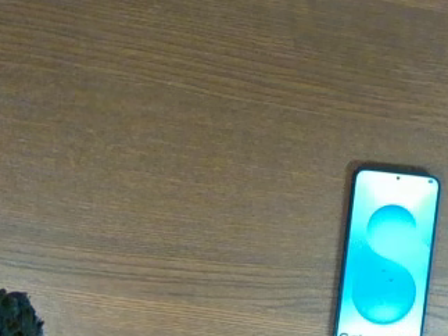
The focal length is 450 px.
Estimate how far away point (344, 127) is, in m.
0.387
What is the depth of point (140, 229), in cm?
37.5
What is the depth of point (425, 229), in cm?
38.3
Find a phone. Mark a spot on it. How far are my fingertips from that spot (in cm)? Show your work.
Where the fingertips would meet: at (248, 316), depth ≈ 9.5 cm
Phone: at (395, 195), depth ≈ 38.1 cm
Ahead = object depth − fingertip depth = 38.1 − 9.5 = 28.6 cm
Right of the fingertips ≈ 12.2 cm
Down from the fingertips ≈ -0.1 cm
Total distance = √(ahead² + right² + down²) = √(28.6² + 12.2² + (-0.1)²) = 31.1 cm
